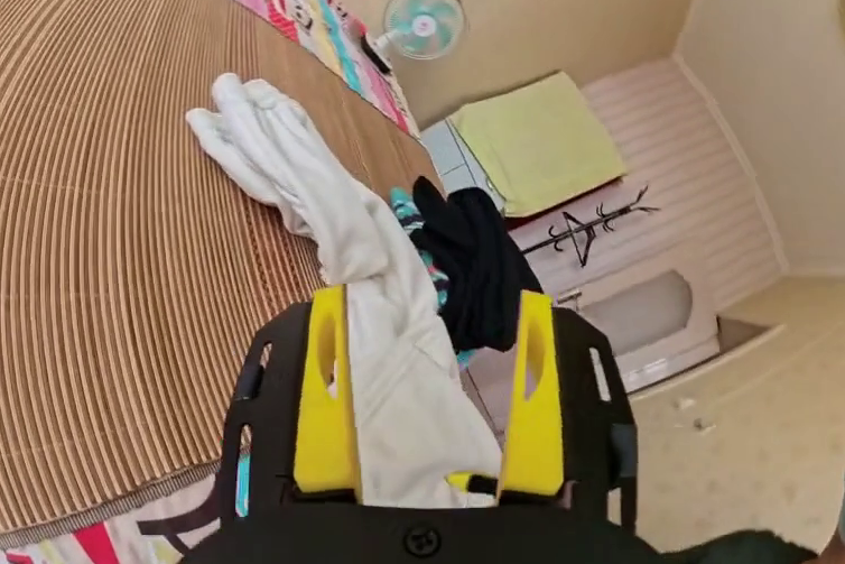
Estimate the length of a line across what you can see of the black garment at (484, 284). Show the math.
Physical span ≈ 41.4 cm
Edges: (449, 196), (510, 348)
Apparent span = √((510 - 449)² + (348 - 196)²) = 164 px
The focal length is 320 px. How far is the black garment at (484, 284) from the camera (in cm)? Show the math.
Depth = focal length × physical span / apparent span = 320 × 41.4 / 164 = 80.8 cm
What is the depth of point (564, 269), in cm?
231.3
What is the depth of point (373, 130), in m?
0.94
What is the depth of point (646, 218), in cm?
210.0
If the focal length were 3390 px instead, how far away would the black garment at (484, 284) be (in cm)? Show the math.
Depth = focal length × physical span / apparent span = 3390 × 41.4 / 164 = 855.8 cm
